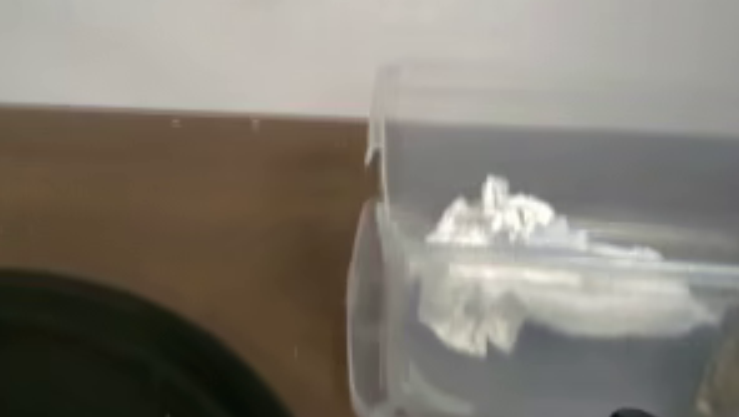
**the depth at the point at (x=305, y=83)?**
Roughly 24.9 inches from the viewpoint.

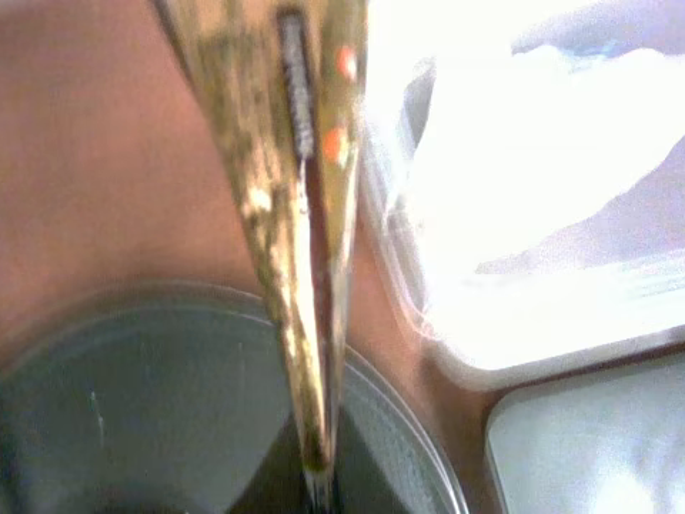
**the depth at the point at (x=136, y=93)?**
Roughly 12.3 inches from the viewpoint.

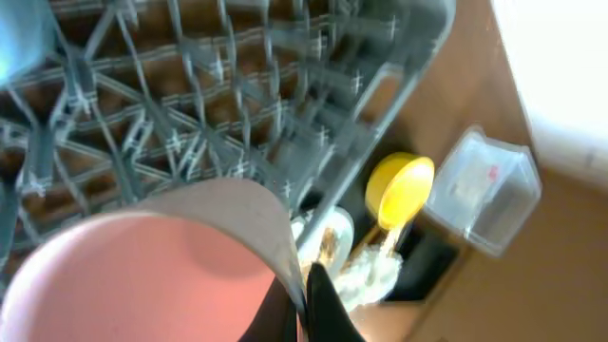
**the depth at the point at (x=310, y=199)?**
Roughly 12.9 inches from the viewpoint.

